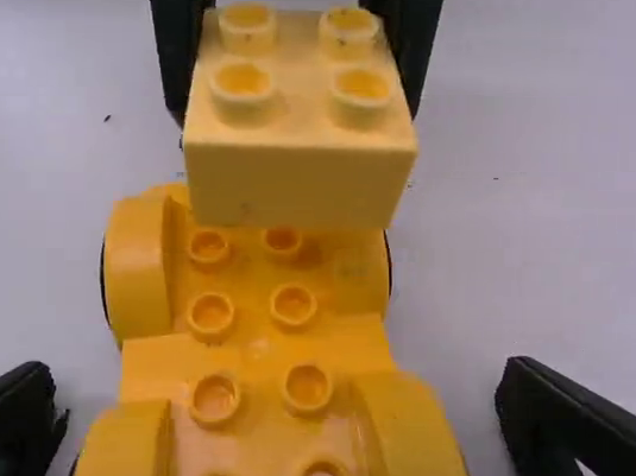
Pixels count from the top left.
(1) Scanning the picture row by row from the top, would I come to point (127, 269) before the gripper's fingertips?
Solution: yes
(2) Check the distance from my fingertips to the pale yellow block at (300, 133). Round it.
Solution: 5 cm
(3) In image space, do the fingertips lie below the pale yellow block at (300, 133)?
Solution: yes
